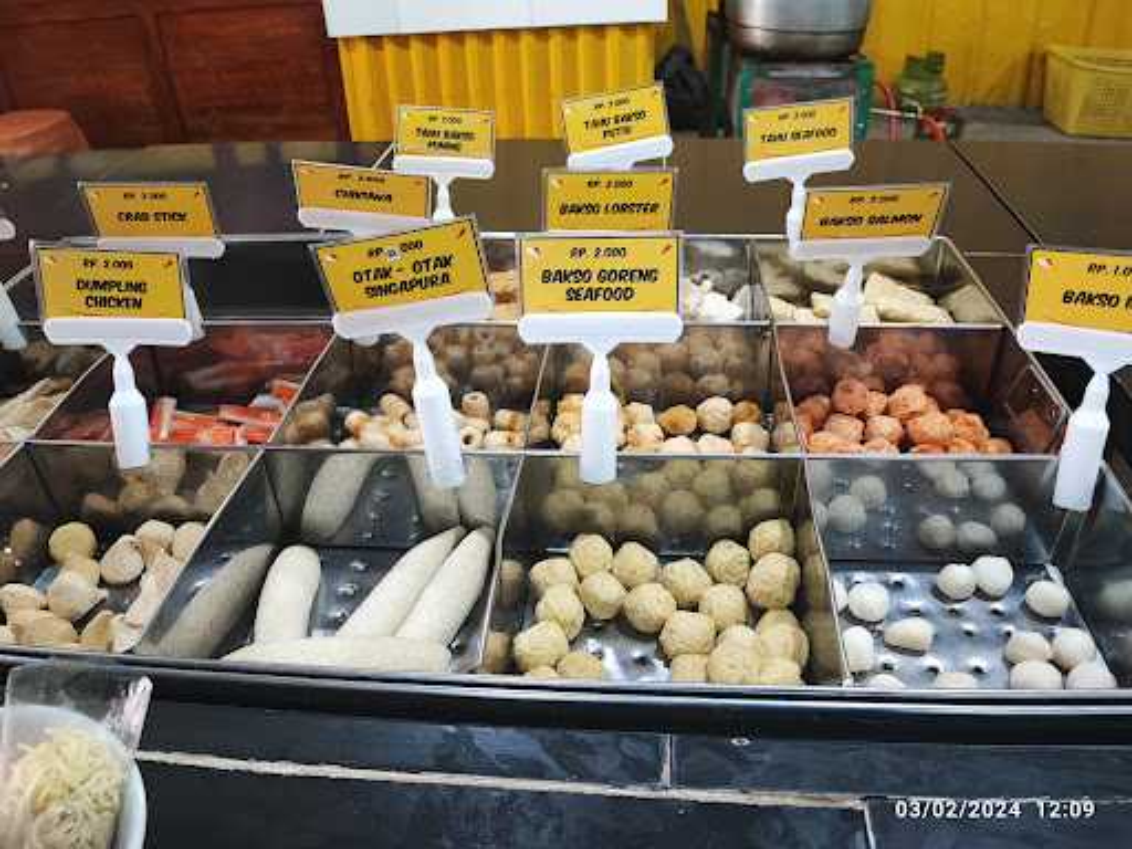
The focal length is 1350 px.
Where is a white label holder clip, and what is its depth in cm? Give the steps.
Position in the image: (425, 368)
Edges: (410, 304), (454, 485)
Size in the image = sqrt((454 - 410)**2 + (485 - 304)**2) = 186 px
Physical size ~ 9.6 cm
Distance from the camera = focal length * physical size / size in the image = 1350 * 9.6 / 186 = 69.7 cm
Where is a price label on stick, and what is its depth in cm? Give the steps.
Position in the image: (412, 312)
Edges: (394, 235), (456, 485)
Size in the image = sqrt((456 - 394)**2 + (485 - 235)**2) = 258 px
Physical size ~ 13.1 cm
Distance from the camera = focal length * physical size / size in the image = 1350 * 13.1 / 258 = 68.5 cm
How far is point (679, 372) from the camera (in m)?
0.882
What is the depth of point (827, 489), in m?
0.750
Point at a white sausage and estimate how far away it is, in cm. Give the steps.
Position in the image: (350, 653)
Edges: (226, 655), (449, 657)
Size in the image = sqrt((449 - 226)**2 + (657 - 655)**2) = 223 px
Physical size ~ 10.7 cm
Distance from the camera = focal length * physical size / size in the image = 1350 * 10.7 / 223 = 64.8 cm
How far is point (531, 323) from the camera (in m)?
0.697
